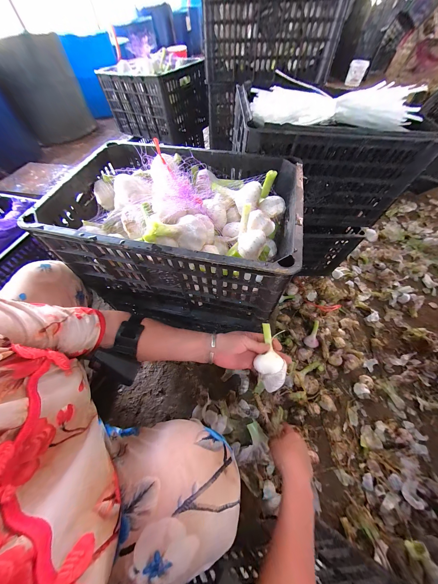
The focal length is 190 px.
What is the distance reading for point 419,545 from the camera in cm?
37.2

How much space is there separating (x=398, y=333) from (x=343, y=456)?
51.8 cm

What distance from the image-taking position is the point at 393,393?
642 mm

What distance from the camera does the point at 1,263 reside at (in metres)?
0.58

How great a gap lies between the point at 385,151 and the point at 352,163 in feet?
0.20

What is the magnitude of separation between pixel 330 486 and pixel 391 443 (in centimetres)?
24.4

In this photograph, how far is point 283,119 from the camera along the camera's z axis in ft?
1.20

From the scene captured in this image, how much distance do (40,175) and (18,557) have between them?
1.45 m

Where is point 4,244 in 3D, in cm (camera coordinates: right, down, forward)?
(-65.7, -14.5, 57.7)

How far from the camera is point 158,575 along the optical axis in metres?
0.18

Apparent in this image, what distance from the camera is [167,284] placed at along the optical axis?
373mm

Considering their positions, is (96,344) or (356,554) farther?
(356,554)

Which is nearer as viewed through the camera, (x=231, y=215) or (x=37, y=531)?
(x=37, y=531)

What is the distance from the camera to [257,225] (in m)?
0.32

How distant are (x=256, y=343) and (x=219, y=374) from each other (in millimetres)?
284

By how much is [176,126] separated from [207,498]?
4.212 feet

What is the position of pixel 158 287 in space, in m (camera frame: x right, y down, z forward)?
(-0.126, -0.009, 0.391)

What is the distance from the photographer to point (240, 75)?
2.286 feet

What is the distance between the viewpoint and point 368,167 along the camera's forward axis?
432mm

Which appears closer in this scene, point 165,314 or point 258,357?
point 258,357

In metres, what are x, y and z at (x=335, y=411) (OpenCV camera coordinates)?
(0.362, 0.374, 0.588)

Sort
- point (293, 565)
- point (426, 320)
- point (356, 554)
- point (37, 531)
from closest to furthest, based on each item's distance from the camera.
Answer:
point (37, 531) → point (293, 565) → point (356, 554) → point (426, 320)

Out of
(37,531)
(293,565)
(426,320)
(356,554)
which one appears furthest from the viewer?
(426,320)
